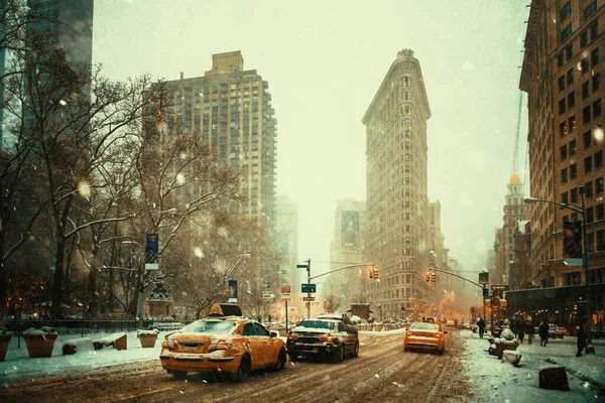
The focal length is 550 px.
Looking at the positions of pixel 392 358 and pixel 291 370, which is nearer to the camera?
pixel 291 370

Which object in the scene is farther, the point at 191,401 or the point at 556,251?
the point at 556,251

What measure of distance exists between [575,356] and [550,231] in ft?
158

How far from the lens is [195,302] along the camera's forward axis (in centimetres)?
6569

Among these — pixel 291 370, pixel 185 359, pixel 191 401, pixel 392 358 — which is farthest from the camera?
pixel 392 358

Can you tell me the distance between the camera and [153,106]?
3788 centimetres

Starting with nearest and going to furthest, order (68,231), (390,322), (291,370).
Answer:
(291,370)
(68,231)
(390,322)

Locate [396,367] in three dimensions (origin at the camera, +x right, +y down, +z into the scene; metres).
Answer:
(3.04, 5.34, 17.88)

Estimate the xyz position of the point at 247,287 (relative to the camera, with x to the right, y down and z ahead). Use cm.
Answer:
(-763, 1198, 7706)

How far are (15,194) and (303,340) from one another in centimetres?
3636

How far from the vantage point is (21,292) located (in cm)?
6244

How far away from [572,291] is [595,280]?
2552 millimetres

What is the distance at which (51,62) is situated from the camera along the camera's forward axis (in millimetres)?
32781

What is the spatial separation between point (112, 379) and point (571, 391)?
10932mm

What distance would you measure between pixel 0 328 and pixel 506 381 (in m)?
22.5

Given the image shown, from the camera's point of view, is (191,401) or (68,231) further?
(68,231)

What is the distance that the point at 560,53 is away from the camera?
220 feet

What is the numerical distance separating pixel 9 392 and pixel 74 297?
208 feet

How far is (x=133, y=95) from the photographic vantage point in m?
36.7

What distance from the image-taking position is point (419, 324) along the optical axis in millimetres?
26484

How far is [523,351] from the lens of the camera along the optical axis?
97.7 feet

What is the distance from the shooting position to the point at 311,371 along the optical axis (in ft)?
52.1

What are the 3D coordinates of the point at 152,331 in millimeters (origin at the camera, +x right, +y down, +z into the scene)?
(-6849, 5973, 25375)
